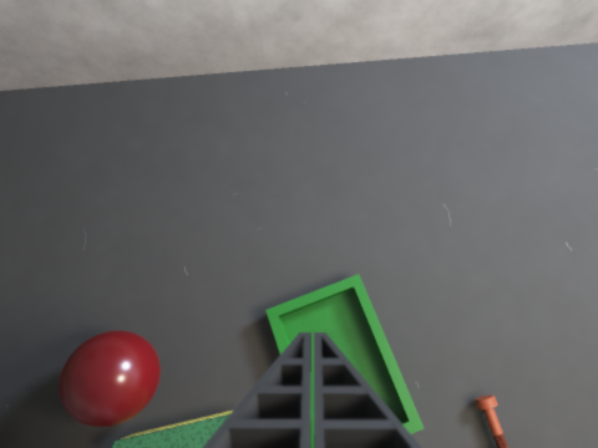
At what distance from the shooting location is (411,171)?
360mm

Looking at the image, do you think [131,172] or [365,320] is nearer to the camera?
[365,320]

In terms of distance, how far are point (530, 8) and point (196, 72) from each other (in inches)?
19.56

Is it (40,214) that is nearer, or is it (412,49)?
(40,214)

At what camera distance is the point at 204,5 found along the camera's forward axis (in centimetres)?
50.6

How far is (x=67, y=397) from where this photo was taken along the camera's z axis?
26.3 cm

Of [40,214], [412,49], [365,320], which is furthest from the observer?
[412,49]

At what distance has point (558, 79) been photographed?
0.377 meters

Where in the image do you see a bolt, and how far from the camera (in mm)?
[491, 418], 281 mm

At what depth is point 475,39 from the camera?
0.574m

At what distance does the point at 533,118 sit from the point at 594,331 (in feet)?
0.653

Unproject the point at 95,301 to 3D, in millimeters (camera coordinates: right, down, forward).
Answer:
(-179, 69, 346)

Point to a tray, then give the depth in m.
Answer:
(353, 336), 0.315 m

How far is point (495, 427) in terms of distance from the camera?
0.279 meters

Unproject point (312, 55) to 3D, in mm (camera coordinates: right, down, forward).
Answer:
(21, -260, 595)

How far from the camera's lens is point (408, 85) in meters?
0.389

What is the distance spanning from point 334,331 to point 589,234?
0.237 m

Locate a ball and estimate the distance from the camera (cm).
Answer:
(110, 378), 26.3 cm

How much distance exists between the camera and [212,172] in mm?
377

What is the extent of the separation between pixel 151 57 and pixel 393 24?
360 millimetres
